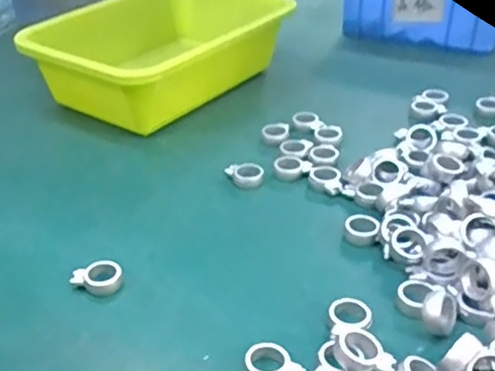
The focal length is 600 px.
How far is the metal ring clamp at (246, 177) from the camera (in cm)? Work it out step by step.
Opposite edges: (225, 174), (263, 169)
Physical size ≈ 3.3 cm
Size in the image = sqrt((263 - 225)^2 + (174 - 169)^2) = 38 px
Distance from the camera = focal length * physical size / size in the image = 600 * 3.3 / 38 = 52.1 cm
